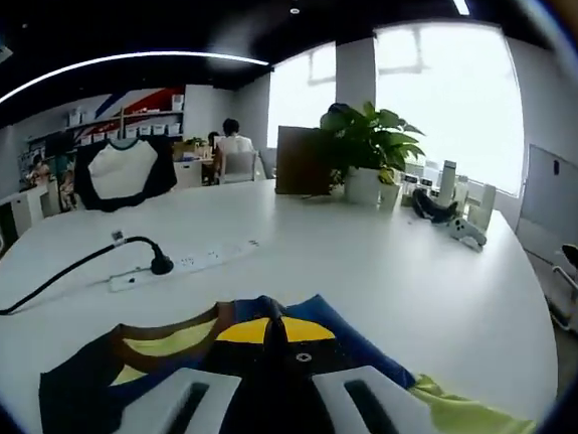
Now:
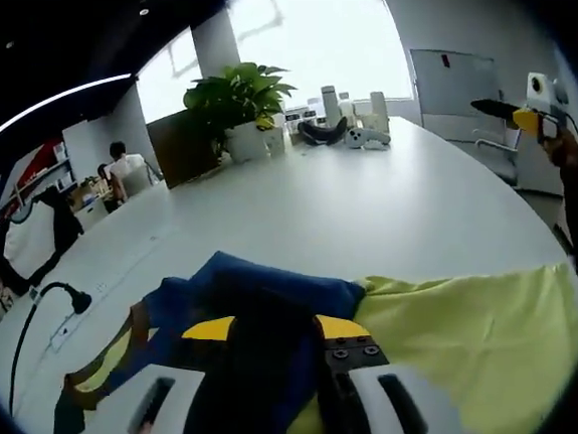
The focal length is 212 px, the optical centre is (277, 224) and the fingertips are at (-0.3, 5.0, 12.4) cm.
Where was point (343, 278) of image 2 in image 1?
[405, 366]
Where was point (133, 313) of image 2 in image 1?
[218, 310]
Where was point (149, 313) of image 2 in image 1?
[236, 318]
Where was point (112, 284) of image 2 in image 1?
[200, 265]
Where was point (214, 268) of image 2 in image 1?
[312, 311]
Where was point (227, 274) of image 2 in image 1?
[323, 322]
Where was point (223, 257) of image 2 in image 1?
[321, 304]
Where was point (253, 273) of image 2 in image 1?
[340, 327]
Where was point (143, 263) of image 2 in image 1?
[238, 262]
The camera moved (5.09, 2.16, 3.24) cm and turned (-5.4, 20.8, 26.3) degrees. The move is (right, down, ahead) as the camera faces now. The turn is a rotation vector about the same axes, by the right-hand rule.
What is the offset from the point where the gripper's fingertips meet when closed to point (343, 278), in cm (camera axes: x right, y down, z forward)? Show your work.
Match in image 1: (405, 366)
Lens distortion: too large to triangulate
Estimated depth: about 16.1 cm
Right of the camera: about 5.3 cm
Down from the camera: about 4.4 cm
Offset = (right, down, depth) - fingertips = (5.3, 4.4, 16.1) - (-0.3, 5.0, 12.4) = (5.6, -0.6, 3.7) cm
Between the fingers? no
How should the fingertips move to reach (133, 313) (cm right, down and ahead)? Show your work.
Match in image 1: (218, 310)
Lens distortion: too large to triangulate
Estimated depth: about 16.1 cm
Right of the camera: about -14.5 cm
Down from the camera: about 8.9 cm
Offset = (right, down, depth) - fingertips = (-14.5, 8.9, 16.1) - (-0.3, 5.0, 12.4) = (-14.2, 3.9, 3.7) cm
Between the fingers? no
